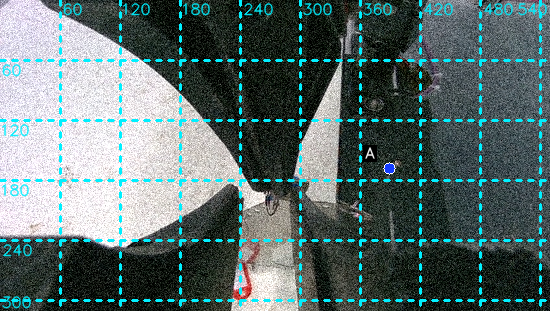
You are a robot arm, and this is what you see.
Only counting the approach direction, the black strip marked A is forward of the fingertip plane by 15.0 centimeters.
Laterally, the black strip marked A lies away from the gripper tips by 16.0 centimeters right.
